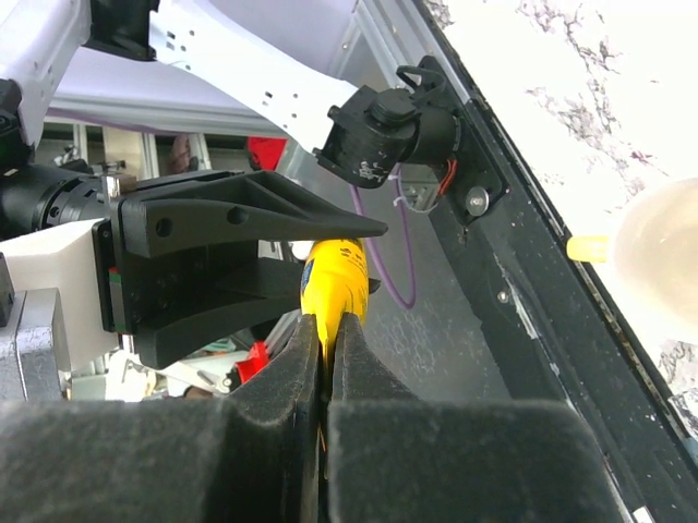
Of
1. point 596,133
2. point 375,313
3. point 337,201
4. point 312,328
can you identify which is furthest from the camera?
point 337,201

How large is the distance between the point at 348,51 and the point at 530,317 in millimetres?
481

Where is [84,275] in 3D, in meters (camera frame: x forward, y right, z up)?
(0.165, -0.104, -0.004)

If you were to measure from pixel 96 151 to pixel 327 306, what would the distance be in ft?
8.967

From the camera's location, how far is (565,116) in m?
0.357

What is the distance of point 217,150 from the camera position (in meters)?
2.461

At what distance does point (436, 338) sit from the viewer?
1.705ft

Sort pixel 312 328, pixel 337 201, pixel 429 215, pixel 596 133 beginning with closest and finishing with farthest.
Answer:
pixel 312 328
pixel 596 133
pixel 429 215
pixel 337 201

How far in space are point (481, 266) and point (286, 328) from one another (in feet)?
1.795

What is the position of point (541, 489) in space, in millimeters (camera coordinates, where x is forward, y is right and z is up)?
(29, 13, -16)

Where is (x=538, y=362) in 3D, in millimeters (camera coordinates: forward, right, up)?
(397, 174, -91)

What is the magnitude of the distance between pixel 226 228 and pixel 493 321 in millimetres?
334

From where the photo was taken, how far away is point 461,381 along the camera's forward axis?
0.487 metres

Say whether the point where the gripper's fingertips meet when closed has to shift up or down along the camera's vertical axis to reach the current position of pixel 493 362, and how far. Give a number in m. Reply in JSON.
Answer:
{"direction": "down", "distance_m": 0.082}

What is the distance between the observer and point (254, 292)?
8.53 inches

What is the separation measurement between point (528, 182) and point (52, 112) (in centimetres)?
63.0

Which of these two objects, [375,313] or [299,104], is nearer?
[299,104]

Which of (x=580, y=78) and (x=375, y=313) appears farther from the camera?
(x=375, y=313)

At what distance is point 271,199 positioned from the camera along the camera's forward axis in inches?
8.16

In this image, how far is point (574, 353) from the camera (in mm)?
367

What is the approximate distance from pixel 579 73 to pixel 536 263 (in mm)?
163

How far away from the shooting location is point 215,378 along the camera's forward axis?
104.5 centimetres

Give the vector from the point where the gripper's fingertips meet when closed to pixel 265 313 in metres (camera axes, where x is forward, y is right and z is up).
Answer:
(0.065, -0.038, -0.005)

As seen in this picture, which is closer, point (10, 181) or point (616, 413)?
point (10, 181)

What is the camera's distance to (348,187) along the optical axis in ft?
2.235

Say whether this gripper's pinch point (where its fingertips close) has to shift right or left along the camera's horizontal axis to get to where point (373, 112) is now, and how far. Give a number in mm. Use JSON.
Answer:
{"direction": "right", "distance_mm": 25}

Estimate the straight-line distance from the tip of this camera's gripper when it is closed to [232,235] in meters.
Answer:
0.067
